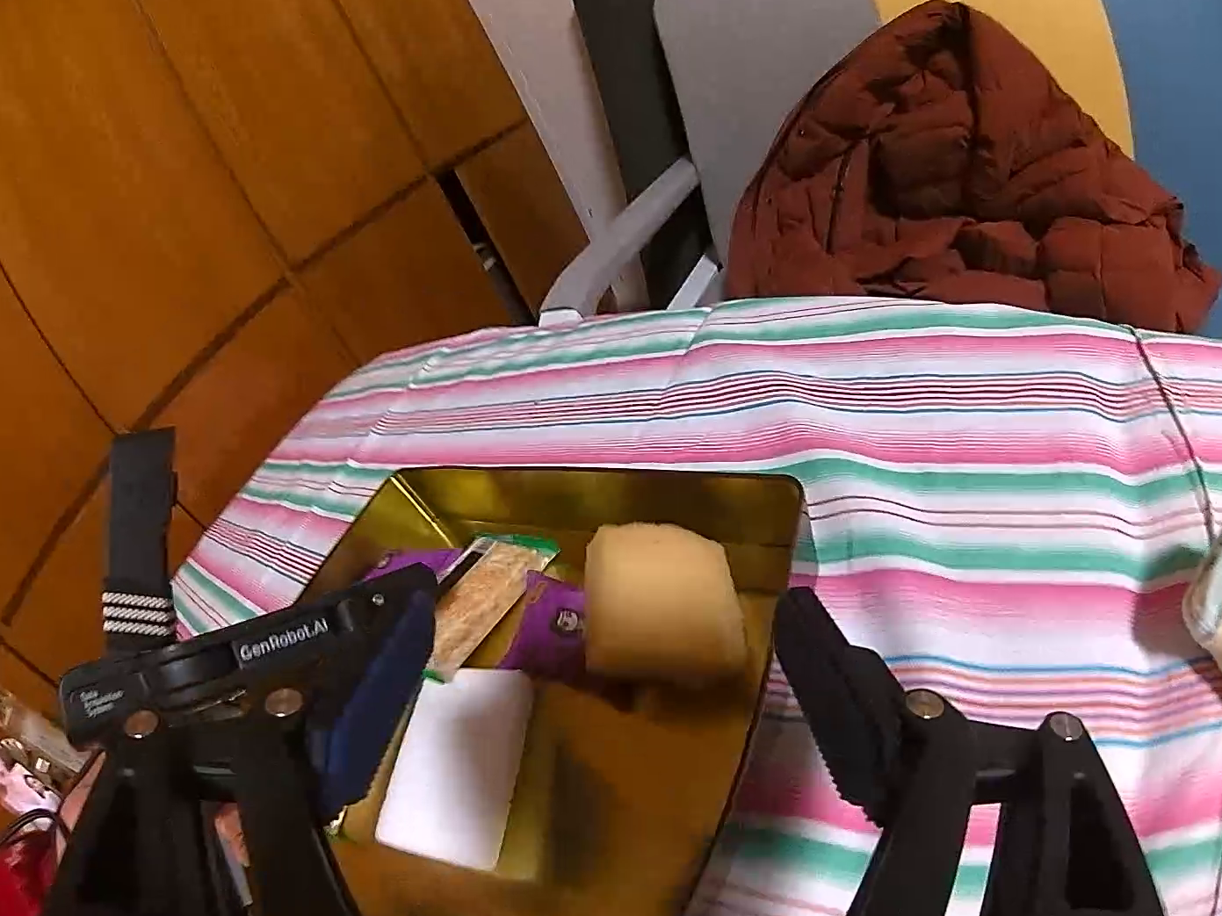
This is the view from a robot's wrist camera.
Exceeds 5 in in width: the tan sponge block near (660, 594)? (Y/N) N.
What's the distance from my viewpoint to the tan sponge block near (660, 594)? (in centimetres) 19.9 cm.
